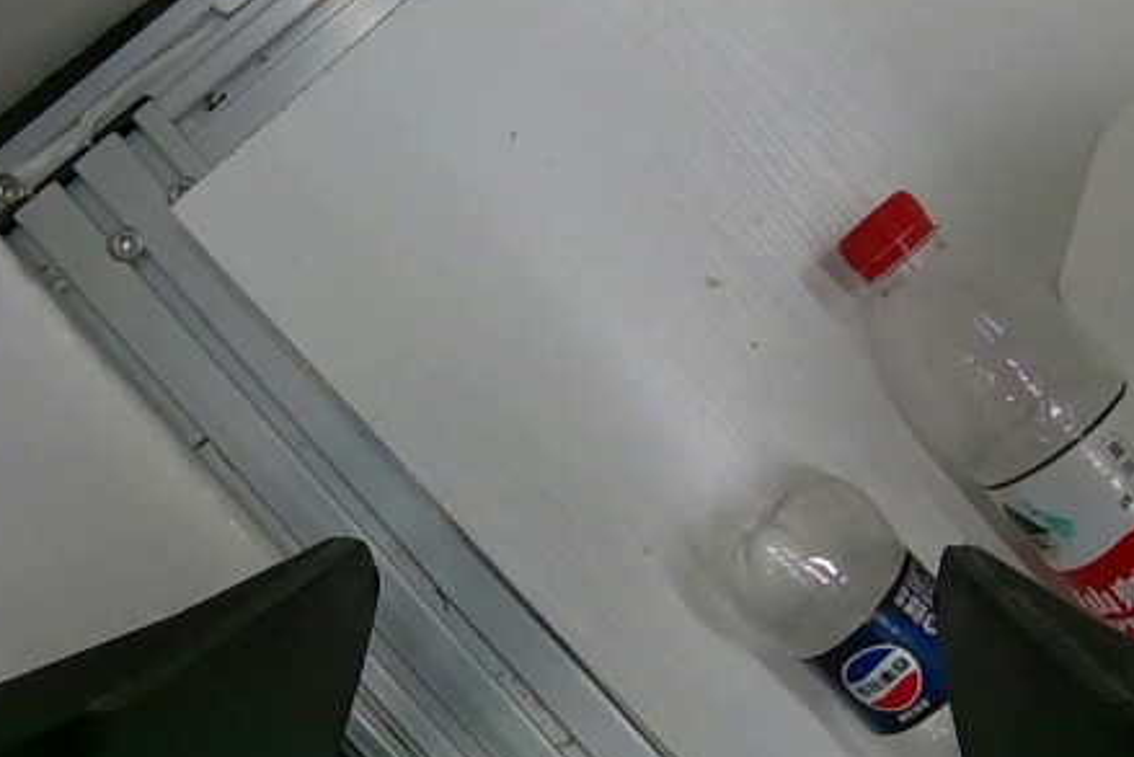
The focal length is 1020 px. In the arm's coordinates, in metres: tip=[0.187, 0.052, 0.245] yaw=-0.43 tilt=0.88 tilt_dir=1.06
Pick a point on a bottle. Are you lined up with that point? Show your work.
Bottle: pixel (990, 370)
Going straight down, the gripper lands at: (612, 487)
Offset right in the image ≈ 0.129 m
Offset up in the image ≈ 0.043 m
Image right, in the arm's axes = (cos(yaw), sin(yaw)) = (cos(-0.43), sin(-0.43)) = (0.909, -0.417)
Image up, in the arm's axes = (-sin(yaw), cos(yaw)) = (0.417, 0.909)
Move = offset right × image right + offset up × image up = 0.129 × (0.909, -0.417) + 0.043 × (0.417, 0.909) = (0.135, -0.015) m
New position = tip + move = (0.187, 0.052) + (0.135, -0.015) = (0.322, 0.037) m
Distance to move = √(0.135² + (-0.015)²) = 0.136 m
Lined up (within 0.02 m)? 0.136 ≥ 0.02, so no
